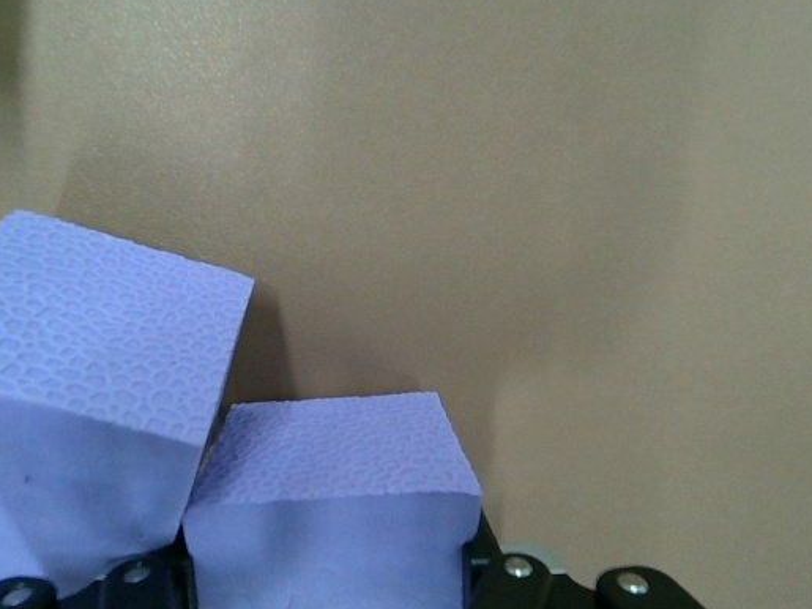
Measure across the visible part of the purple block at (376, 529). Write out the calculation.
Real size ≈ 5.7 cm
Opposite edges: (187, 542), (480, 523)
Size in pixels = √((480 − 187)² + (542 − 523)²) = 294 px
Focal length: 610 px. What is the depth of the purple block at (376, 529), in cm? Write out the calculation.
Depth = focal length × real size / size in pixels = 610 × 5.7 / 294 = 11.8 cm
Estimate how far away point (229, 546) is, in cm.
11.6
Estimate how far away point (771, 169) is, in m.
0.181
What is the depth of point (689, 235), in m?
0.182
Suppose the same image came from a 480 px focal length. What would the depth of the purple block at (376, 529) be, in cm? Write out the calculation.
Depth = focal length × real size / size in pixels = 480 × 5.7 / 294 = 9.3 cm
